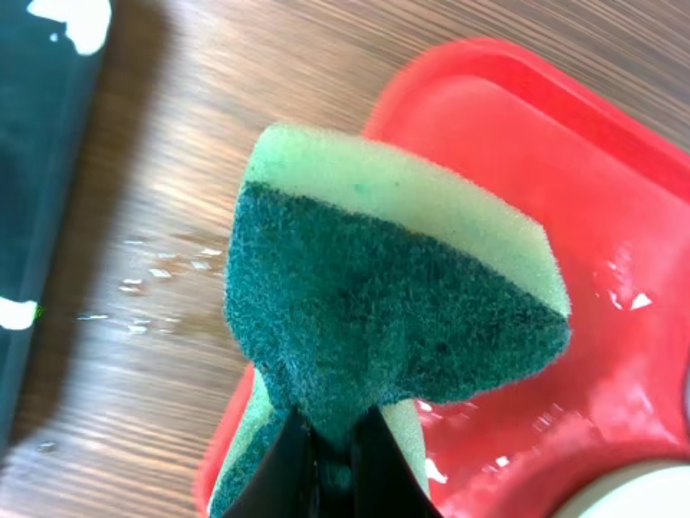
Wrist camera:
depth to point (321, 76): 8.1 in
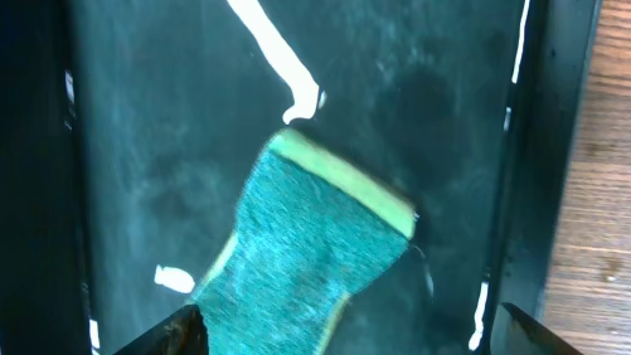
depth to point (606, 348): 5.8 in
